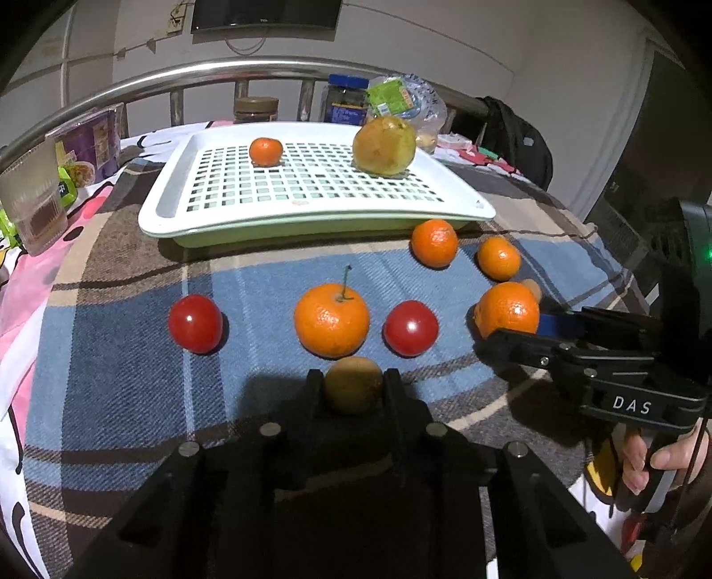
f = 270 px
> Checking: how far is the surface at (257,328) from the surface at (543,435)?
Looks like 0.192 m.
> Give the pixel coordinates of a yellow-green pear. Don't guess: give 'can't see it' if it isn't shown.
(385,145)
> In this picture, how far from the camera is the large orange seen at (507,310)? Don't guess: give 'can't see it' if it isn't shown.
Around 0.144 m.
